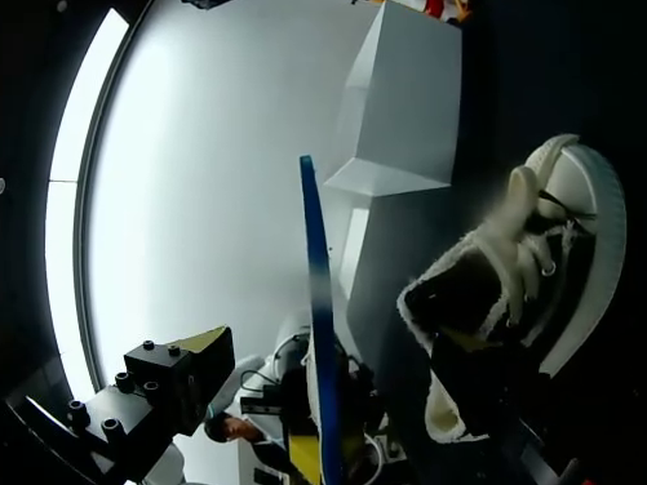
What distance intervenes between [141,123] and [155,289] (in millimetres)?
1085

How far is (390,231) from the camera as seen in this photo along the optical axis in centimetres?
54.9

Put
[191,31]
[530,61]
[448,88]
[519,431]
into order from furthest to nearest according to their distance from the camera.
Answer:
1. [191,31]
2. [448,88]
3. [530,61]
4. [519,431]

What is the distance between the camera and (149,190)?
142.9 cm

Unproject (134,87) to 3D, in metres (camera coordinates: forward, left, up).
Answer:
(1.300, 1.301, 1.043)

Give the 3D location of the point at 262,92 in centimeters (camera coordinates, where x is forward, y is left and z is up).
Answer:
(142.1, 36.9, 88.9)

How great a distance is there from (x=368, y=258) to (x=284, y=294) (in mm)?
1031

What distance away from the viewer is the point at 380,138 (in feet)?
1.055

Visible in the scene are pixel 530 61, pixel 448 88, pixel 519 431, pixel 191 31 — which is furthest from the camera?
pixel 191 31

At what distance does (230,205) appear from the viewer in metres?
1.498

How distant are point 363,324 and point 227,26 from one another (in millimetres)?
1921

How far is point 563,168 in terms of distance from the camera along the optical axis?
10.9 cm

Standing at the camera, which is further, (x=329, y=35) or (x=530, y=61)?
(x=329, y=35)

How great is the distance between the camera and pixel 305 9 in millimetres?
1337

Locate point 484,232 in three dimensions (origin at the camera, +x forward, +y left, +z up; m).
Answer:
(0.145, -0.097, 0.006)

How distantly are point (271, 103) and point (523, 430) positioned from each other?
1.689 m

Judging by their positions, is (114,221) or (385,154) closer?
(385,154)

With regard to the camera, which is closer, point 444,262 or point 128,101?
point 444,262

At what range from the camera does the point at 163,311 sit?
1.539 metres

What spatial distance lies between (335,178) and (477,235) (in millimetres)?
394

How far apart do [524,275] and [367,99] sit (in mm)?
286

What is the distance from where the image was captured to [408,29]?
0.995 feet

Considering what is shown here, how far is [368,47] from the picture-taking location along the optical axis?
1.457ft
